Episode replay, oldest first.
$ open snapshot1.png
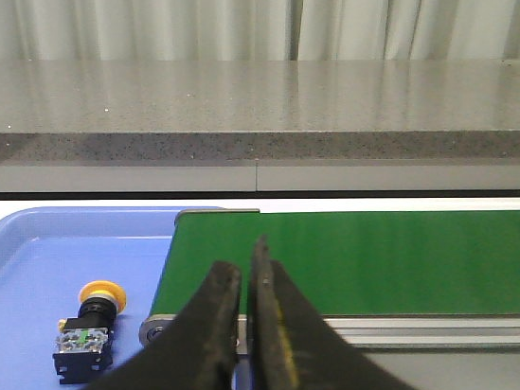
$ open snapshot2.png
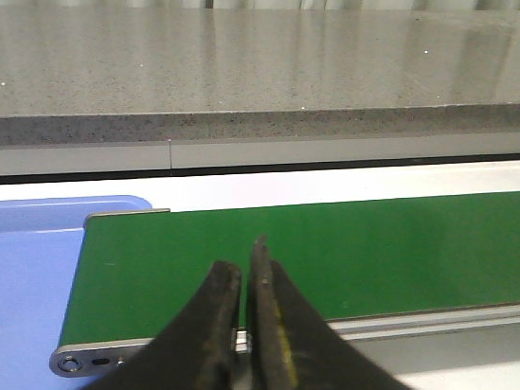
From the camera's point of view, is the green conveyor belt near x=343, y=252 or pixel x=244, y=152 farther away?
Probably pixel x=244, y=152.
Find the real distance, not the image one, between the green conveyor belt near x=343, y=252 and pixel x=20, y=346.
approx 283 mm
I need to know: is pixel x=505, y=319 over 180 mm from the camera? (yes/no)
yes
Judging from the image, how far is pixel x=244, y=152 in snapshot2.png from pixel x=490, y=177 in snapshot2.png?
I get 348 mm.
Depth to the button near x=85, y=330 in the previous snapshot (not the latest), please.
That's 352 mm.
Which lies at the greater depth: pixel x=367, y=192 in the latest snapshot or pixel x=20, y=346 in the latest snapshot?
It's pixel x=367, y=192 in the latest snapshot.
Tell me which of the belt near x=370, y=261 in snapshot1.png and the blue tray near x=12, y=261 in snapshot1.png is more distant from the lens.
The blue tray, it's more distant.
